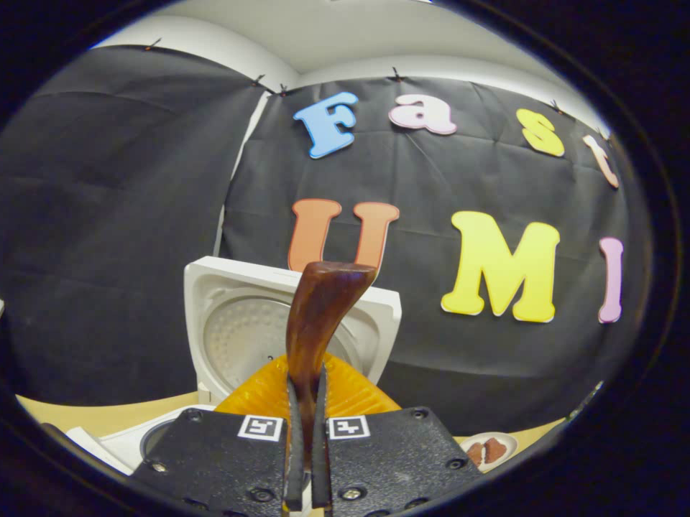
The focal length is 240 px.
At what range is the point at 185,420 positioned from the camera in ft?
0.15

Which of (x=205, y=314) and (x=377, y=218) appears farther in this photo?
(x=377, y=218)

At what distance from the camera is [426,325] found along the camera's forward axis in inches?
20.23

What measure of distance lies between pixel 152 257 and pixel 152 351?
0.34 metres

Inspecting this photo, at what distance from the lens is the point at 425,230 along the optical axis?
1.838 ft

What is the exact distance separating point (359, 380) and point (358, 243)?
0.50m

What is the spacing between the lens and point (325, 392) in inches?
3.49

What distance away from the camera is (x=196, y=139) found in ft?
1.82

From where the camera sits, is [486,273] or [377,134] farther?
[377,134]

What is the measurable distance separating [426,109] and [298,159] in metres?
0.50

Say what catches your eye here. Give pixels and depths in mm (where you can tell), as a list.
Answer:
- wooden spoon (320, 316): 90 mm
- raised lid (244, 337)

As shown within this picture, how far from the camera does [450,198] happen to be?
55.8 cm

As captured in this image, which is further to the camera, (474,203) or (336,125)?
(336,125)

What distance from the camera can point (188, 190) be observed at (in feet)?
1.85

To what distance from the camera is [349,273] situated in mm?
88

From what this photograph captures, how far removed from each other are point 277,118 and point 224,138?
0.774 ft

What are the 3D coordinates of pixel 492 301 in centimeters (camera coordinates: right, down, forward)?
(37.6, 11.7, 48.5)

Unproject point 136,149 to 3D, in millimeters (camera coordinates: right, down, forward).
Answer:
(-591, -384, 395)
